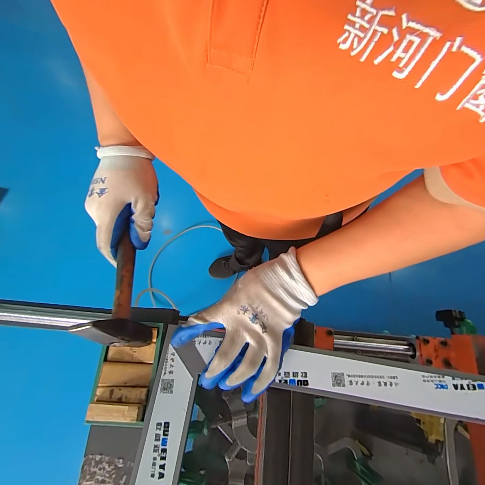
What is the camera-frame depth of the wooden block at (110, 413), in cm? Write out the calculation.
Opposite edges: (86, 412), (142, 414)
True size across the line of sight ≈ 7.8 cm
Apparent size = √((142 − 86)² + (414 − 412)²) = 56 px
Focal length ≈ 250 px
Depth = focal length × true size / apparent size = 250 × 7.8 / 56 = 34.8 cm
